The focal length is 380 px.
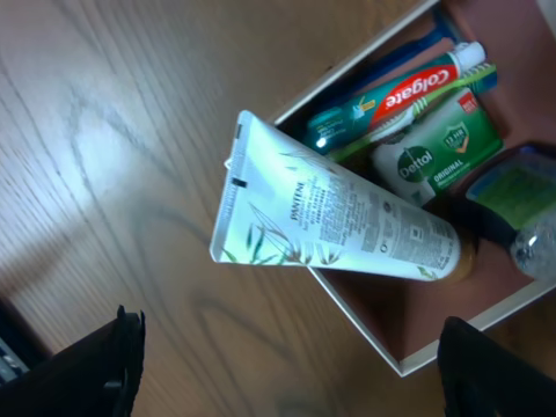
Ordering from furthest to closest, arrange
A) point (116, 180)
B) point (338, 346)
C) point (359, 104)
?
point (338, 346) → point (116, 180) → point (359, 104)

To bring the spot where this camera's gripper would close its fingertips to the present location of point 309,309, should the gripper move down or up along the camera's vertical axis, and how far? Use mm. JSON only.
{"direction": "down", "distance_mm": 59}

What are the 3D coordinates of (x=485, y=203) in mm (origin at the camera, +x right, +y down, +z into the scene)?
(148, -4, 261)

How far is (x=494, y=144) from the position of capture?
10.52 inches

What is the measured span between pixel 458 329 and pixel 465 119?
0.717 feet

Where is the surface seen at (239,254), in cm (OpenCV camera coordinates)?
(-1.9, 2.2, 18.5)

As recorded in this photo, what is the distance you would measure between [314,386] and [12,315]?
292mm

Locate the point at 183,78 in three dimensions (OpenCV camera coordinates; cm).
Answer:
(-7.1, -9.9, 28.5)

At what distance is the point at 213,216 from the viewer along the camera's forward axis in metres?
0.32

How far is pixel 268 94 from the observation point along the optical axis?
288mm

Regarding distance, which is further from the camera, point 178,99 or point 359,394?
point 359,394

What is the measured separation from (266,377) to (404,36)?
326 millimetres

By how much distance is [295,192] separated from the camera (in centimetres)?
19.9

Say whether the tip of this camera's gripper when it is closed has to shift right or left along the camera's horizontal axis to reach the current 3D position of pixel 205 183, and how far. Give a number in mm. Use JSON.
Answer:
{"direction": "left", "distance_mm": 62}

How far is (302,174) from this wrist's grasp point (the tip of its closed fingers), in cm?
11.9

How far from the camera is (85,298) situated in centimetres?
34.3

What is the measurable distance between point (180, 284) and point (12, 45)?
22.4 centimetres

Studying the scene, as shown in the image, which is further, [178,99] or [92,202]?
[92,202]

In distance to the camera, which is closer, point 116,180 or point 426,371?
point 116,180

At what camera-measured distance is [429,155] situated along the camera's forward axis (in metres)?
0.27

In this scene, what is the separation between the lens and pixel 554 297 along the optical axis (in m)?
0.34

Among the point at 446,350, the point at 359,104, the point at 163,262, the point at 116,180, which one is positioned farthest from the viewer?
the point at 163,262

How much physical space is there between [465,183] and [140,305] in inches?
11.66

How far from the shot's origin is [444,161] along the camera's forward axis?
26.9 cm

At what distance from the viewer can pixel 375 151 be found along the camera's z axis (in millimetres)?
280

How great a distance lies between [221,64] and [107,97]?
9.2 cm

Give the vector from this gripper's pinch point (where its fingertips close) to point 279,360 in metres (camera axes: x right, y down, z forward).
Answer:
(-0.001, 0.113, 0.270)
